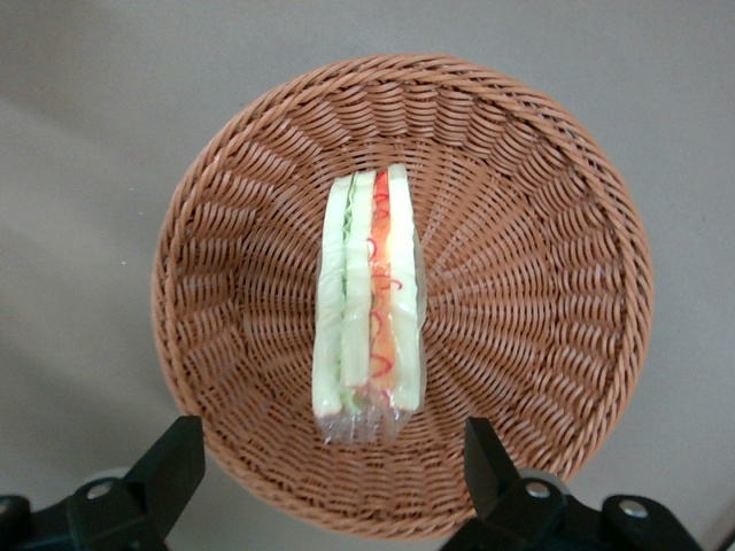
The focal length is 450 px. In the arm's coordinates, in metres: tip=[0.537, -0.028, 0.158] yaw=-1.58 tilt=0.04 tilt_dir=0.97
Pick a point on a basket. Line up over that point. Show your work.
Basket: pixel (231, 230)
Going straight down, the gripper lands at: (344, 394)
Gap right in the image ≈ -0.082 m
Gap up in the image ≈ 0.068 m
Image right, in the arm's axes = (cos(yaw), sin(yaw)) = (cos(-1.58), sin(-1.58)) = (-0.009, -1.000)
Image up, in the arm's axes = (-sin(yaw), cos(yaw)) = (1.000, -0.009)
Move = gap right * image right + gap up * image up = -0.082 * (-0.009, -1.000) + 0.068 * (1.000, -0.009) = (0.069, 0.081) m
Target = tip + move = (0.537, -0.028) + (0.069, 0.081) = (0.606, 0.053) m
Distance to move = sqrt(0.069^2 + 0.081^2) = 0.106 m
Lined up already (within 0.02 m)? 0.106 >= 0.02, so no
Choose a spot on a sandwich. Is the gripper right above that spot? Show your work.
Sandwich: pixel (368, 303)
Going straight down, the gripper lands at: (344, 394)
Gap right in the image ≈ 0.010 m
Gap up in the image ≈ 0.034 m
Image right, in the arm's axes = (cos(yaw), sin(yaw)) = (cos(-1.58), sin(-1.58)) = (-0.009, -1.000)
Image up, in the arm's axes = (-sin(yaw), cos(yaw)) = (1.000, -0.009)
Move = gap right * image right + gap up * image up = 0.010 * (-0.009, -1.000) + 0.034 * (1.000, -0.009) = (0.034, -0.010) m
Target = tip + move = (0.537, -0.028) + (0.034, -0.010) = (0.571, -0.038) m
Distance to move = sqrt(0.034^2 + (-0.010)^2) = 0.035 m
Lined up (within 0.02 m)? 0.035 >= 0.02, so no
